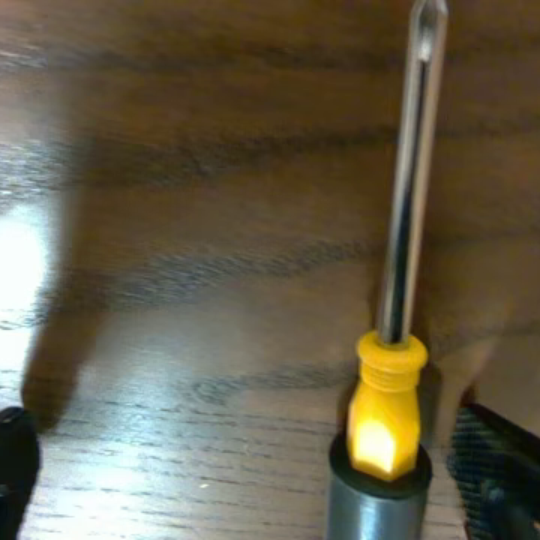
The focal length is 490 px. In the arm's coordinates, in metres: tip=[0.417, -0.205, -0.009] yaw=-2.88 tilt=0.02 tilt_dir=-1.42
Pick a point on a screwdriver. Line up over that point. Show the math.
Screwdriver: pixel (390, 405)
Going straight down, the gripper lands at: (234, 436)
Offset right in the picture ≈ 0.026 m
Offset up in the picture ≈ 0.017 m
Picture right, in the arm's axes = (cos(yaw), sin(yaw)) = (cos(-2.88), sin(-2.88)) = (-0.966, -0.259)
Picture up, in the arm's axes = (-sin(yaw), cos(yaw)) = (0.259, -0.966)
Move = offset right × picture right + offset up × picture up = 0.026 × (-0.966, -0.259) + 0.017 × (0.259, -0.966) = (-0.021, -0.023) m
New position = tip + move = (0.417, -0.205) + (-0.021, -0.023) = (0.396, -0.228) m
Length of the move = √((-0.021)² + (-0.023)²) = 0.031 m
Lined up before moving (within 0.02 m)? 0.031 ≥ 0.02, so no
